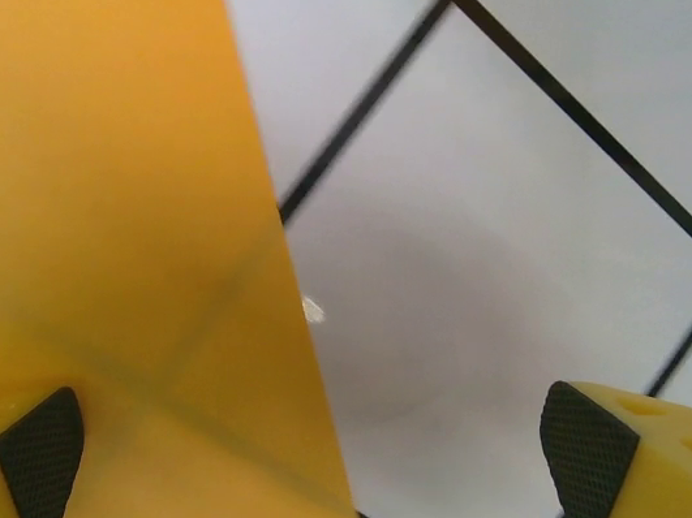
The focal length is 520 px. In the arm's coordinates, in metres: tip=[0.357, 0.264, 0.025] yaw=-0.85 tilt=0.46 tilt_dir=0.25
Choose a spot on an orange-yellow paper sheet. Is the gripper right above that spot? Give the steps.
Orange-yellow paper sheet: at (84, 233)
Going straight down, the gripper lands at: (296, 387)
Error right in the picture ≈ -0.040 m
Error up in the picture ≈ 0.034 m
Picture right, in the arm's axes = (cos(yaw), sin(yaw)) = (cos(-0.85), sin(-0.85)) = (0.660, -0.751)
Picture up, in the arm's axes = (-sin(yaw), cos(yaw)) = (0.751, 0.660)
Move = error right × picture right + error up × picture up = -0.040 × (0.660, -0.751) + 0.034 × (0.751, 0.660) = (-0.001, 0.052) m
New position = tip + move = (0.357, 0.264) + (-0.001, 0.052) = (0.356, 0.316) m
Distance to move = √((-0.001)² + 0.052²) = 0.052 m
Lined up (within 0.02 m)? 0.052 ≥ 0.02, so no
